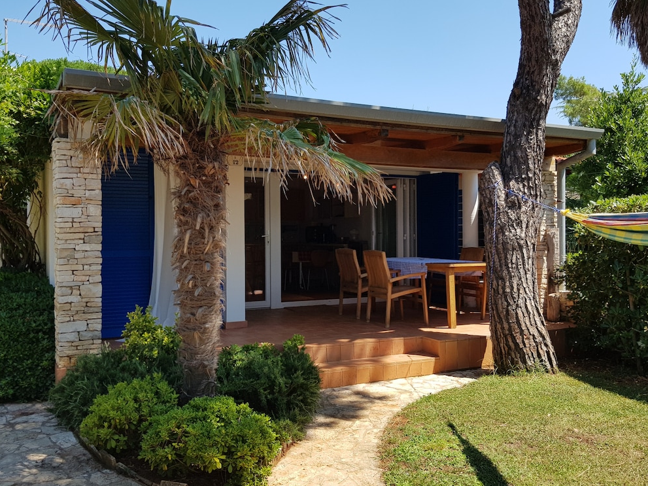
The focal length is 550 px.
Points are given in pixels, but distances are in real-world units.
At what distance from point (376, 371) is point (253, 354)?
5.41ft

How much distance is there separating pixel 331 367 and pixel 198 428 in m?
2.50

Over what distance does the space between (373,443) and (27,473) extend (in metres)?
2.38

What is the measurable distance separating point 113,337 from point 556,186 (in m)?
6.61

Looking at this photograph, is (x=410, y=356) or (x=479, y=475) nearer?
(x=479, y=475)

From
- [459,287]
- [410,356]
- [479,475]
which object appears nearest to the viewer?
[479,475]

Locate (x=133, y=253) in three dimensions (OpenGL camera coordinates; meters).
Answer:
(-2.26, -0.12, -6.49)

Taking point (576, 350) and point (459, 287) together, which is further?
point (459, 287)

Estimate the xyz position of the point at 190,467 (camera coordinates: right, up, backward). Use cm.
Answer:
(-83, -140, -341)

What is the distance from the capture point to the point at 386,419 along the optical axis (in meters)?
4.61

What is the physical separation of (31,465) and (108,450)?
20.7 inches

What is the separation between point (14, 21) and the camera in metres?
14.6

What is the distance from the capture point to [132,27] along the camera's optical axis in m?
3.73

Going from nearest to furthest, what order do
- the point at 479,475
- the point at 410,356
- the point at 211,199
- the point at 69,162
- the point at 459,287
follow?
1. the point at 479,475
2. the point at 211,199
3. the point at 69,162
4. the point at 410,356
5. the point at 459,287

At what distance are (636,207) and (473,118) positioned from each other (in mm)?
2049

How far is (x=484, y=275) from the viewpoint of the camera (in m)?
7.85

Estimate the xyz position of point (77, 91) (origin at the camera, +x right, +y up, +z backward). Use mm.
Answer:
(-1741, 1067, -3889)

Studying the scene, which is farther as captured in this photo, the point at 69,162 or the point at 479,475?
the point at 69,162

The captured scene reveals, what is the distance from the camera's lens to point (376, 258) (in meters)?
7.10

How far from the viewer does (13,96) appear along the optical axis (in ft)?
22.4

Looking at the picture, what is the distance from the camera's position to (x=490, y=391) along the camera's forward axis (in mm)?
5152

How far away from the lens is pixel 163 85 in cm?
395

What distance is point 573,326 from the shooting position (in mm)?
7031
